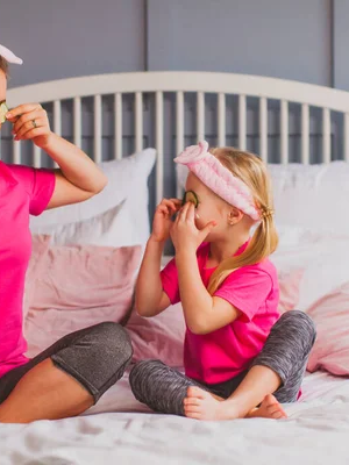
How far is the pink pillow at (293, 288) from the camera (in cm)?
204.3
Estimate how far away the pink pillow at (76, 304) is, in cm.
208.2
